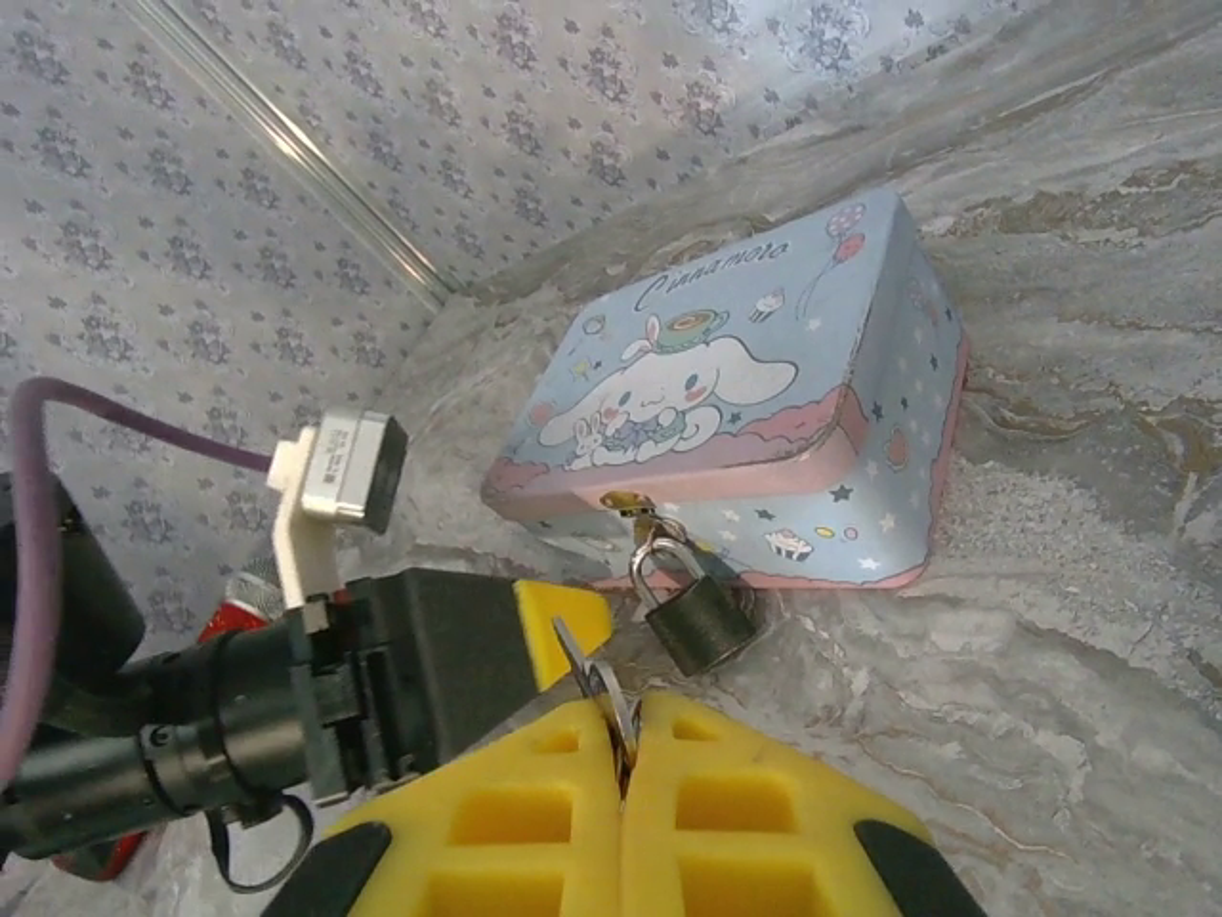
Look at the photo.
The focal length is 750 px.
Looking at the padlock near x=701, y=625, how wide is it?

about 2.9 cm

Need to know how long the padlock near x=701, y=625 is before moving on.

about 5.1 cm

